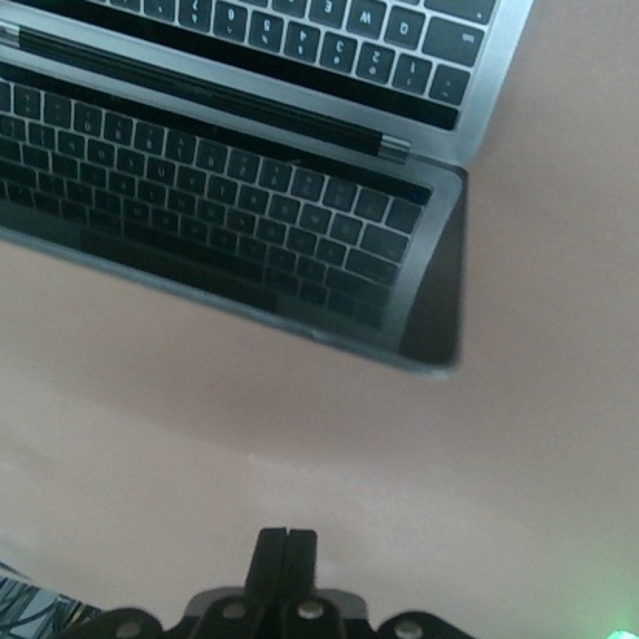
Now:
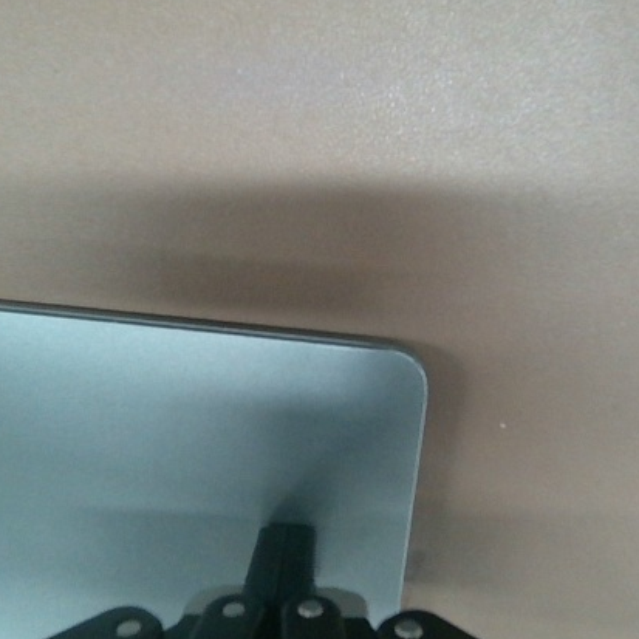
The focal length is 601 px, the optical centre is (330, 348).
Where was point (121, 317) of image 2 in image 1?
out of view
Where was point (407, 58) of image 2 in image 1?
out of view
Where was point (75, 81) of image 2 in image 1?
out of view
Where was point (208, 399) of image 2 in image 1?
out of view
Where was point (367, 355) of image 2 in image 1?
out of view
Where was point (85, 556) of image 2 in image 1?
out of view
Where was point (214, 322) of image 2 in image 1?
out of view
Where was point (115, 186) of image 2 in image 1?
out of view
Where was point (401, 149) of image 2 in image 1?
out of view
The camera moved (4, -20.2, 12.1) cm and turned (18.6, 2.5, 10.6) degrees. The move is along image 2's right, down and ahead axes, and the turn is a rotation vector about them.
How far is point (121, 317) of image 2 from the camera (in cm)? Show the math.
Match in image 1: out of view, so can't triangulate
Estimated depth ≈ 15.7 cm
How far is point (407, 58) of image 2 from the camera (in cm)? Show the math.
Match in image 1: out of view, so can't triangulate
Estimated depth ≈ 13.4 cm
